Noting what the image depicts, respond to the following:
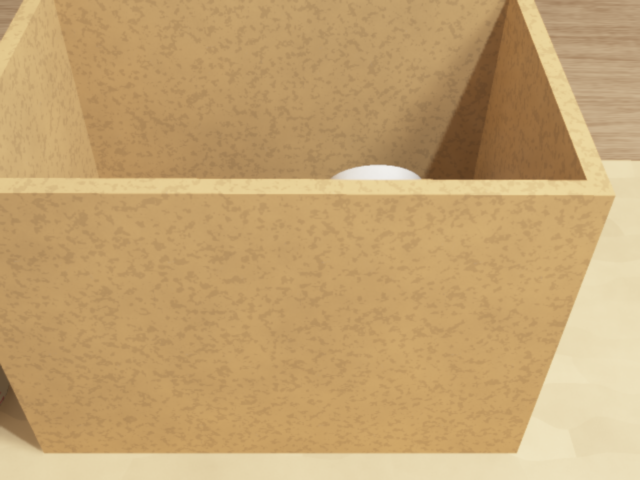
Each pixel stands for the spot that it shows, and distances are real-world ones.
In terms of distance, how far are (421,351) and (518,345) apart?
0.168ft

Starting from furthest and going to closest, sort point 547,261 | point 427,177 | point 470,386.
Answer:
point 427,177
point 470,386
point 547,261

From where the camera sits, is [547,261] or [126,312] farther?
[126,312]

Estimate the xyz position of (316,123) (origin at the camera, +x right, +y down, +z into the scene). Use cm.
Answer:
(-0.2, -8.2, 53.5)

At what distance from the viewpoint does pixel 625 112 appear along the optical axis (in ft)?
6.045

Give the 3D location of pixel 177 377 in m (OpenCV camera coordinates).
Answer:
(-0.079, 0.076, 0.423)

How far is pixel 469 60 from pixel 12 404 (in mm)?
378

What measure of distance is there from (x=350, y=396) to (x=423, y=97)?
211mm

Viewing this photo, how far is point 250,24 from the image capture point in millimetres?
480

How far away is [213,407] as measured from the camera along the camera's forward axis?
0.445 meters

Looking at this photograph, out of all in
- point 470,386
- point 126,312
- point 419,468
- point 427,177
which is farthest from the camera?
point 427,177

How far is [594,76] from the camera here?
1.952 m

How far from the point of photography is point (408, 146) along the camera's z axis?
550 mm

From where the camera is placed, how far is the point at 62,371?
0.419m

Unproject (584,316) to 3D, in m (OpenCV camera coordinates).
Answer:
(0.196, 0.057, 0.565)

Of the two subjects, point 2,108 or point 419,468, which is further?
point 419,468

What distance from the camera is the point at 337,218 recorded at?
0.338 meters

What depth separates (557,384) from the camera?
1.713 feet

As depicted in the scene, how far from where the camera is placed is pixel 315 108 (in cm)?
52.6

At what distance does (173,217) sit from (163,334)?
0.085 m

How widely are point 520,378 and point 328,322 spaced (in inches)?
4.69

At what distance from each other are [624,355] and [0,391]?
16.83 inches

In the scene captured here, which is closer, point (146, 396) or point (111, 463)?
point (146, 396)
